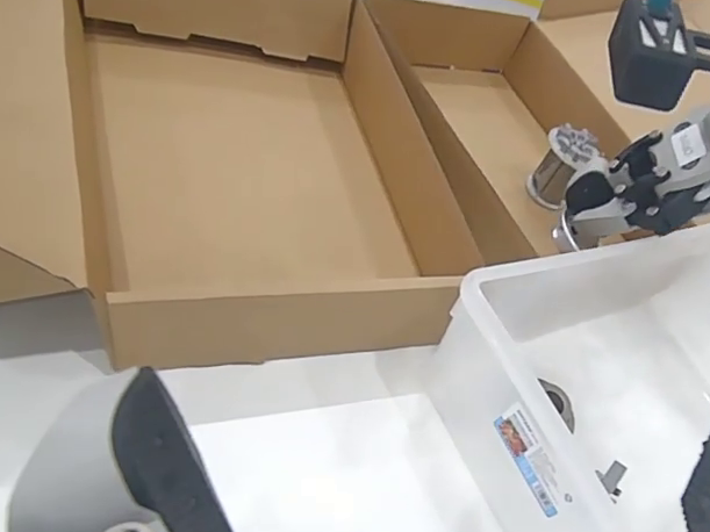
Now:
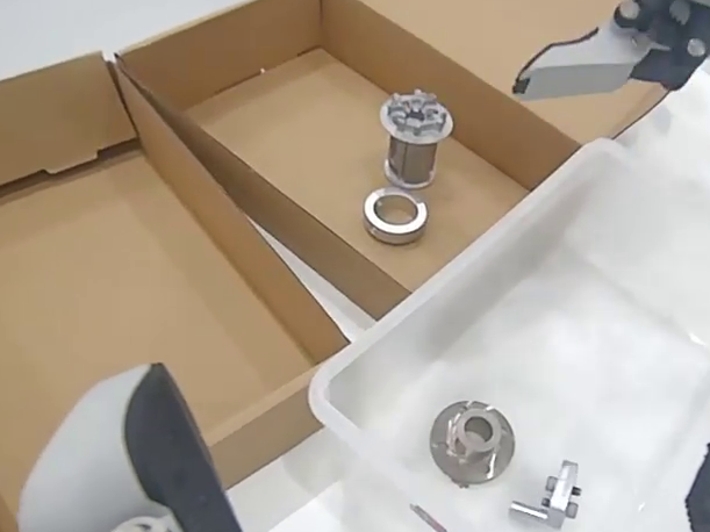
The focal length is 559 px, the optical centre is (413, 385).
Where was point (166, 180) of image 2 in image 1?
[353, 105]
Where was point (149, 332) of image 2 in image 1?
[298, 206]
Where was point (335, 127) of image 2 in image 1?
[495, 134]
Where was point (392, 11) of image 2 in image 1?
[578, 67]
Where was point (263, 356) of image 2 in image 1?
[387, 269]
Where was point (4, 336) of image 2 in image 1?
[176, 150]
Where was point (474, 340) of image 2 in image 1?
[561, 341]
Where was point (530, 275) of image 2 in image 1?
[619, 314]
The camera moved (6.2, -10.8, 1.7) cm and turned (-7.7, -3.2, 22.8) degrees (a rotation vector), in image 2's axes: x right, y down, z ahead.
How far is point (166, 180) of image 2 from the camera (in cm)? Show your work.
Same point in image 1: (353, 105)
Lens distortion: small
With the camera's turn undone = (353, 105) rotated by (7.7, 3.2, -22.8) degrees = (254, 53)
Parallax in y = 53 − 180 = -127 px
Pixels from centre = 53 − 385 = -332 px
Depth = (focal length × move down − pixels from centre × move ahead) ÷ parallax = (559 × (-10.8) − (-332) × 1.7) ÷ (-127) = (-6037.2 − (-564.4)) ÷ (-127) = -5472.8 ÷ (-127) = 43.1 cm
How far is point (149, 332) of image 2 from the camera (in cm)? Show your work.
Same point in image 1: (298, 206)
Lens distortion: small
With the camera's turn undone = (298, 206) rotated by (7.7, 3.2, -22.8) degrees = (248, 180)
Parallax in y = 180 − 332 = -152 px
Pixels from centre = 180 − 385 = -205 px
Depth = (focal length × move down − pixels from centre × move ahead) ÷ parallax = (559 × (-10.8) − (-205) × 1.7) ÷ (-152) = (-6037.2 − (-348.5)) ÷ (-152) = -5688.7 ÷ (-152) = 37.4 cm
